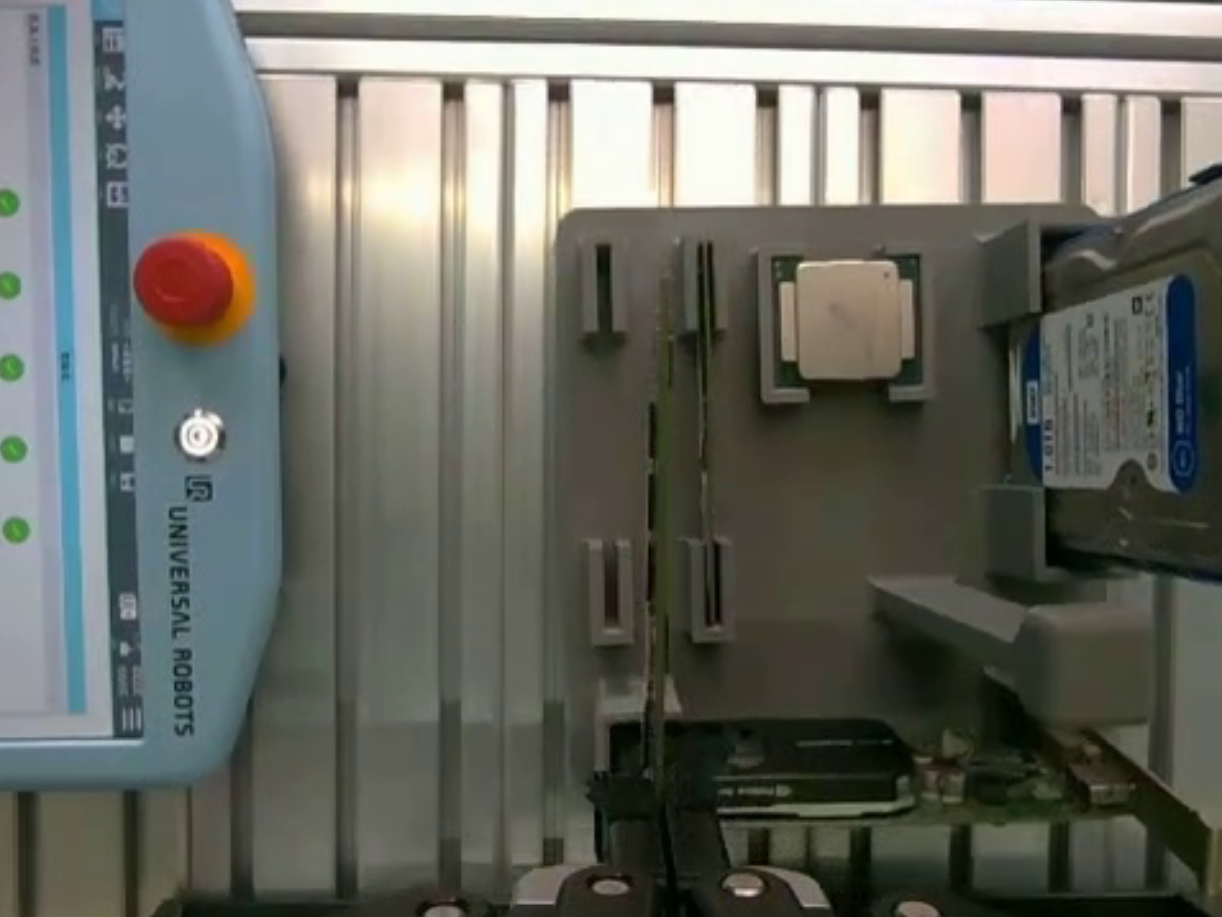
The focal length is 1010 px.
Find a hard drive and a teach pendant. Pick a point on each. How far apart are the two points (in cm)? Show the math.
Hard drive: at (1143, 416), depth ≈ 28.9 cm
Teach pendant: at (26, 352), depth ≈ 34.3 cm
Difference across the image ≈ 35.5 cm
Depth difference = 34.3 - 28.9 = 5.4 cm
Straight-line distance = √(difference across the image² + depth difference²) = √(35.5² + 5.4²) = 35.9 cm
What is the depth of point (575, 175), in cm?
38.2
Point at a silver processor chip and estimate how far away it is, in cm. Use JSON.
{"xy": [849, 321], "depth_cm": 36.6}
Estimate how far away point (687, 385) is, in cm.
37.8
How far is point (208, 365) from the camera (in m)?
0.34
